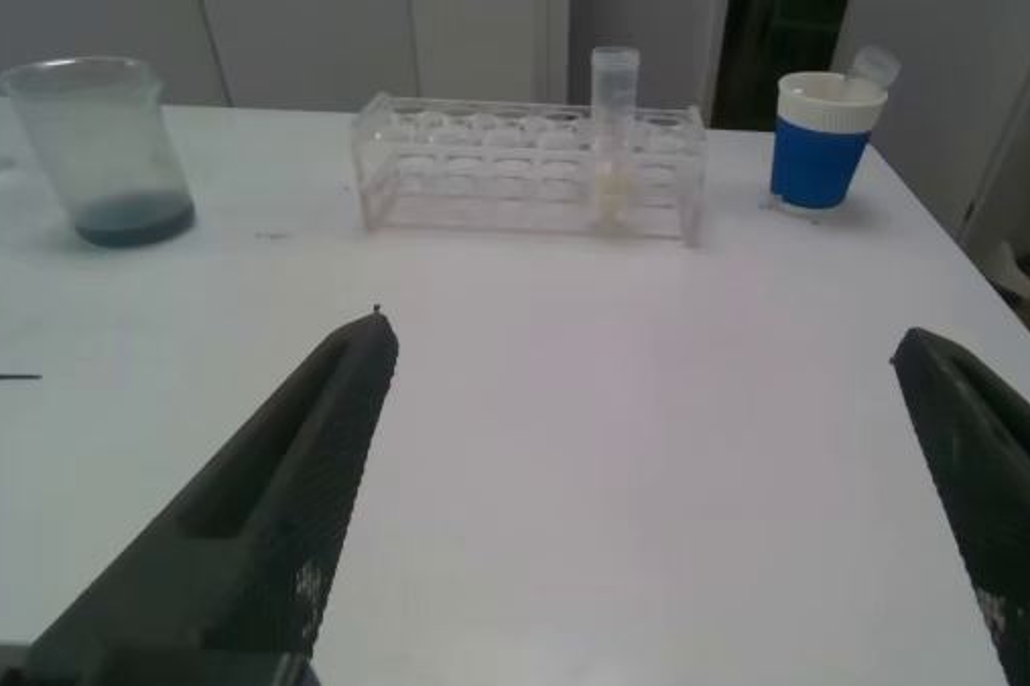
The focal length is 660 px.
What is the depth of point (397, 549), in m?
0.26
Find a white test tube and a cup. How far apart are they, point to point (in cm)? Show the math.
White test tube: pixel (616, 61), depth ≈ 42.3 cm
Cup: pixel (823, 122), depth ≈ 46.2 cm
Gap across the image ≈ 15.0 cm
Depth gap = 46.2 - 42.3 = 3.9 cm
Distance = sqrt(gap across the image^2 + depth gap^2) = sqrt(15.0^2 + 3.9^2) = 15.5 cm
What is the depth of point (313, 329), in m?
0.38
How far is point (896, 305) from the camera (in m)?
0.42
